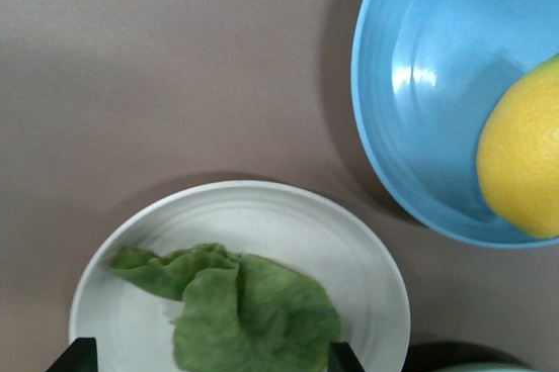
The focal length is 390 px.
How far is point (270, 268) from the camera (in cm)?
23.1
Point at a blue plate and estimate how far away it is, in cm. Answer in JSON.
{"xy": [448, 35], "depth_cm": 20.2}
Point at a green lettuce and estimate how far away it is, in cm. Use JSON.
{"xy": [258, 323], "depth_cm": 24.0}
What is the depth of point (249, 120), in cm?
21.7
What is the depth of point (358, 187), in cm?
23.1
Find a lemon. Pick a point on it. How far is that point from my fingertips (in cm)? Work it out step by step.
Where the fingertips would meet: at (213, 359), depth: about 16.4 cm
Lemon: at (516, 161), depth: about 18.5 cm
Ahead = object depth - fingertip depth = 18.5 - 16.4 = 2.1 cm
Right of the fingertips: about 14.3 cm
Down from the fingertips: about -8.6 cm
Distance = sqrt(ahead^2 + right^2 + down^2) = sqrt(2.1^2 + 14.3^2 + (-8.6)^2) = 16.8 cm
